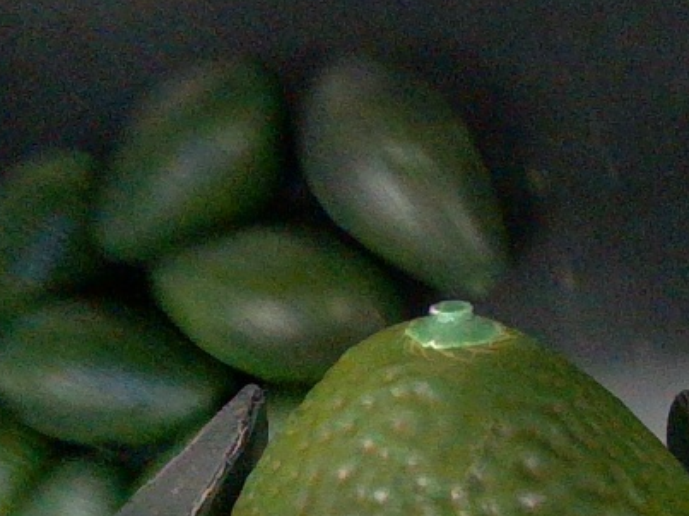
What's the distance to point (640, 137) from the camera position, in metres?
0.247 m.
which one is more distant point (5, 342) or point (318, 498)
Point (5, 342).
What depth does the camera see point (270, 96) at, in metres?
0.263 m.
